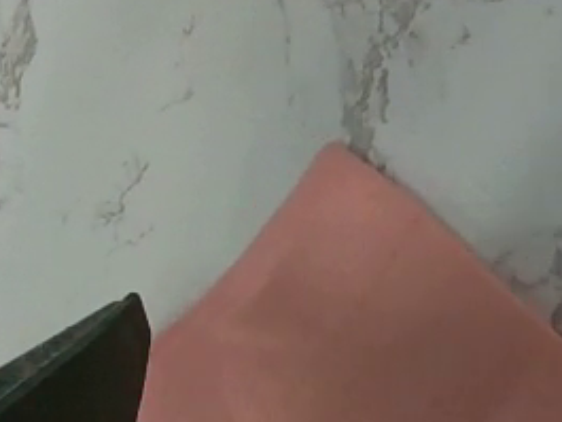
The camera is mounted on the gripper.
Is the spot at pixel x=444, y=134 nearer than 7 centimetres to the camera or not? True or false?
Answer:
false
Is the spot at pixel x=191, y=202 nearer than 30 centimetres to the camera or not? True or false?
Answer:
true
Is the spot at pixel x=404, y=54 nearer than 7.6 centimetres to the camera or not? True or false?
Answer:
false
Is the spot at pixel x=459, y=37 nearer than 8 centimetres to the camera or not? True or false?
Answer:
false
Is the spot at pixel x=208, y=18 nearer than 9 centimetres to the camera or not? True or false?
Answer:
false
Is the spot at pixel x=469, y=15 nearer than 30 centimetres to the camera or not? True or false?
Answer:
true
